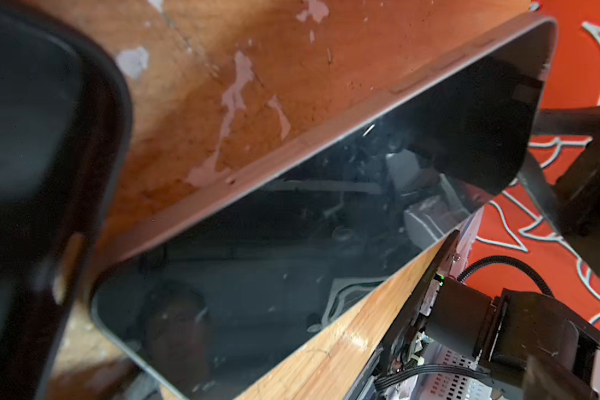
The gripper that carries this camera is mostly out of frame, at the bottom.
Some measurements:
In the tool frame, the phone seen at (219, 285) is offset from the fingertips by 2.7 centimetres to the left, 2.4 centimetres up and 0.7 centimetres forward.
